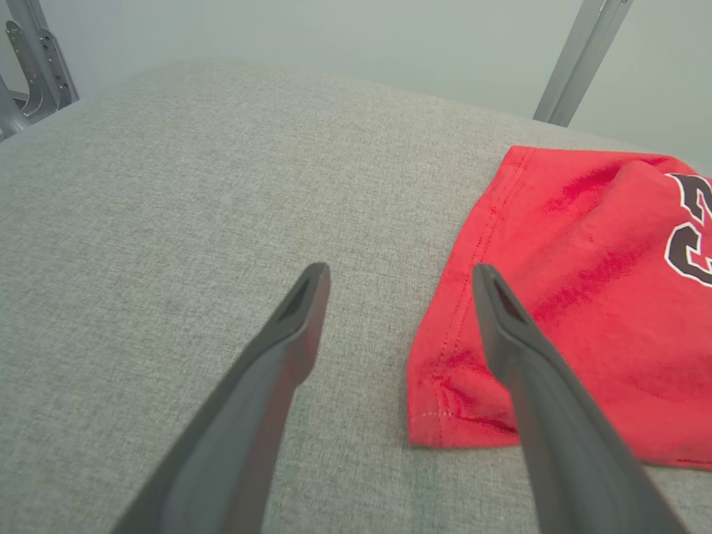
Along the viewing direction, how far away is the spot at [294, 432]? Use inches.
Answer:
5.5 in.
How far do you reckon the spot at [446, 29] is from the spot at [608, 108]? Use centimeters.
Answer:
33.2 cm.
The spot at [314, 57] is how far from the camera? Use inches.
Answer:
25.5 in.
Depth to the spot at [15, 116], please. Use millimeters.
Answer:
693 mm.
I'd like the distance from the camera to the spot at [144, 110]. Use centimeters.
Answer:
29.0 cm.
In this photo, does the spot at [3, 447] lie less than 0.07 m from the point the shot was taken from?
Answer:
No.
